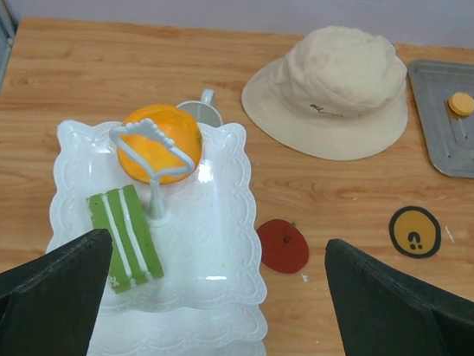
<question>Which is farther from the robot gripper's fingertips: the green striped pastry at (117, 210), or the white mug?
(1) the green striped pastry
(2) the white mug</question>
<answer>(2) the white mug</answer>
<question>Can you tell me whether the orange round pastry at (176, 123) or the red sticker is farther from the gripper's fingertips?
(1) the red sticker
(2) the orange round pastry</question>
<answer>(1) the red sticker</answer>
